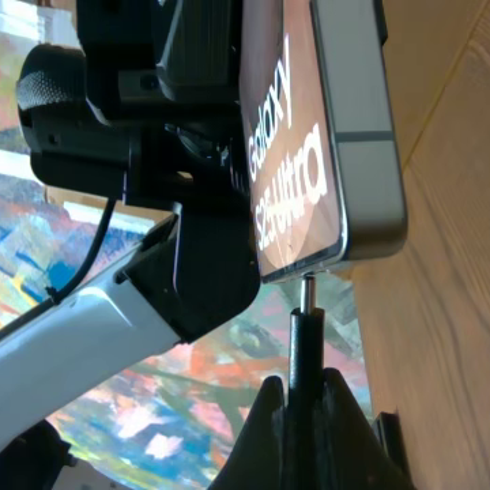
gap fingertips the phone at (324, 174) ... 5.9 cm.
